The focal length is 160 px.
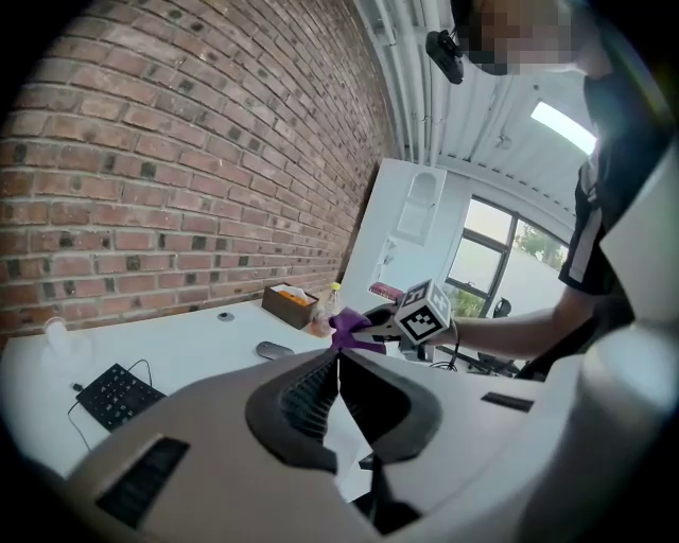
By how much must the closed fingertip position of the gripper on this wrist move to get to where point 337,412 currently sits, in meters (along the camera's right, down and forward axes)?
(-0.010, 0.274, 0.188)

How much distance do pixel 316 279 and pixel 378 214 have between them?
743 mm

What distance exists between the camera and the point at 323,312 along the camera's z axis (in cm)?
54.5

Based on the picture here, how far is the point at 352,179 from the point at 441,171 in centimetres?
74.9

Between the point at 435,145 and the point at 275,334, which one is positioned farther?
the point at 435,145

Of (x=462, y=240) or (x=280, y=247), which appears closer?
(x=280, y=247)

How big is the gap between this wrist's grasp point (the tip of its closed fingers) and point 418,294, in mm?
189

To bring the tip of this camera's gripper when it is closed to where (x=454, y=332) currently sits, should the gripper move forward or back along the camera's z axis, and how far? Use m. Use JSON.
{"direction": "forward", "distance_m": 0.134}

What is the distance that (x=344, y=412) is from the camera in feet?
0.991

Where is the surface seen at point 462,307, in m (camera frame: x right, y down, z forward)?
(2.117, 0.629, 2.320)

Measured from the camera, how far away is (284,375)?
6.9cm

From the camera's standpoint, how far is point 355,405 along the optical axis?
0.281 feet

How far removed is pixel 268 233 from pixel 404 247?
207.9cm

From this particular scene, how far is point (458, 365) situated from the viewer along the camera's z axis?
1958mm

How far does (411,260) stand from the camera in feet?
7.396

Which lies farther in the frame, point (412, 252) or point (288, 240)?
point (412, 252)

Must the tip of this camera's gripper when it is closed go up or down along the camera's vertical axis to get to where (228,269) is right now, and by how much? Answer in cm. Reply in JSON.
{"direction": "up", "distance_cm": 5.6}

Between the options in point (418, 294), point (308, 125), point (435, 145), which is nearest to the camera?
point (418, 294)

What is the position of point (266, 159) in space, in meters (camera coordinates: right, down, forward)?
(-0.262, -0.405, 0.485)

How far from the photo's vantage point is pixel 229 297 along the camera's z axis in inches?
22.37

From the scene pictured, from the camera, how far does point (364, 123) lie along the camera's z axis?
887mm

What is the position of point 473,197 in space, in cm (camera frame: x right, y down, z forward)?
(227.2, -122.9, 208.6)

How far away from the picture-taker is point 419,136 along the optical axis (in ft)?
4.610

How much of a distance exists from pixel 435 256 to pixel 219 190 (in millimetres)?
2505

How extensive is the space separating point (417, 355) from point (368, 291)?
1.113 metres

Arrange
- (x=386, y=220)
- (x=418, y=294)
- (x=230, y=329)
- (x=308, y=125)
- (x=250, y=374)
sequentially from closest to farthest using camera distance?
(x=250, y=374)
(x=418, y=294)
(x=230, y=329)
(x=308, y=125)
(x=386, y=220)

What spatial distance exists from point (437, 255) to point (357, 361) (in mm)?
2517
